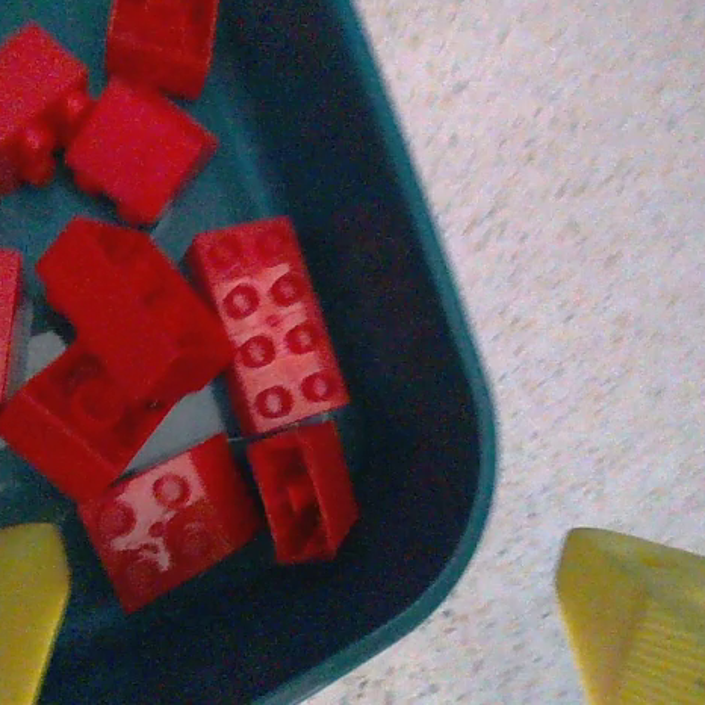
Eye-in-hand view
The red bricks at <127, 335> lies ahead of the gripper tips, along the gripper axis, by 2.6 inches.
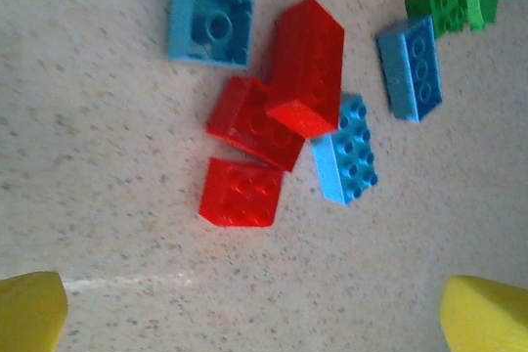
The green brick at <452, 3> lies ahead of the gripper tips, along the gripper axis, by 8.5 inches.
